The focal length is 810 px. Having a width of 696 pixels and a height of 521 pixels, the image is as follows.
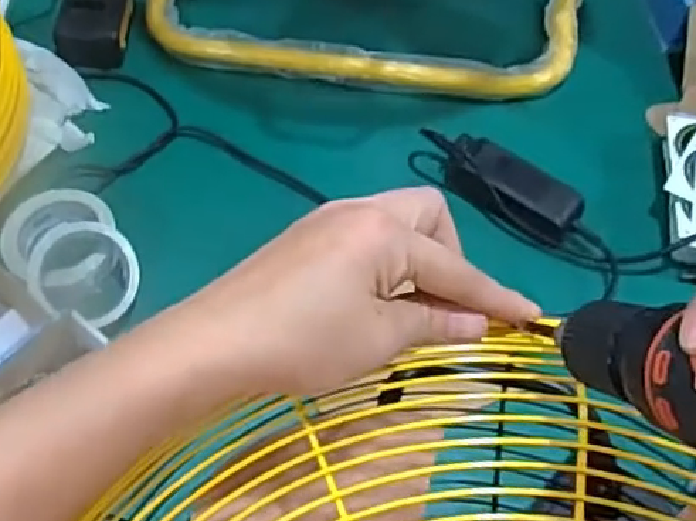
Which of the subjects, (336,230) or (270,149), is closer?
(336,230)

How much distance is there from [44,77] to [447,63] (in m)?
0.433

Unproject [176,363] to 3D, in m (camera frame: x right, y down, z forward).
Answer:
(-0.059, 0.035, 0.272)

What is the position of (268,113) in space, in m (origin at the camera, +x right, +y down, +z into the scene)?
(-0.088, -0.158, 0.863)

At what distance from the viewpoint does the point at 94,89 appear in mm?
842

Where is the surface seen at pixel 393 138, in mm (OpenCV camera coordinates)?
(44, -131, 872)

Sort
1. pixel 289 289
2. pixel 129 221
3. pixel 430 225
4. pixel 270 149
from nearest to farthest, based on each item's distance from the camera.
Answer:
pixel 289 289
pixel 430 225
pixel 129 221
pixel 270 149

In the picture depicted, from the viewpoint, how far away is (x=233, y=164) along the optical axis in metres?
0.830

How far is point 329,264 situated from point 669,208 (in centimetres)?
62.6

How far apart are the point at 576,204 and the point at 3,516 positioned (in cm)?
66.9

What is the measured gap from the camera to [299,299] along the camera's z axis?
0.285 metres

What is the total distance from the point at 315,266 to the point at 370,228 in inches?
1.06

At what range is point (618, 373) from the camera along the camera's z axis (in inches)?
10.72

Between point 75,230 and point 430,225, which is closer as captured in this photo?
point 430,225

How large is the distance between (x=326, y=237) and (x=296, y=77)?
2.023ft

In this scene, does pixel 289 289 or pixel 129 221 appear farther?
pixel 129 221

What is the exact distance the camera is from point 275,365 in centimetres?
28.2

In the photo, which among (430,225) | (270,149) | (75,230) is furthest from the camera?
(270,149)

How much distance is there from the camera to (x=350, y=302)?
29.1cm

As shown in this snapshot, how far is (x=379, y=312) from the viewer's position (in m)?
0.302

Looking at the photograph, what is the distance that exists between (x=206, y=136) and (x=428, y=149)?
23.3cm

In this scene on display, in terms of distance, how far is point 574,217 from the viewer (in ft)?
2.679

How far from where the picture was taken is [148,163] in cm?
80.6
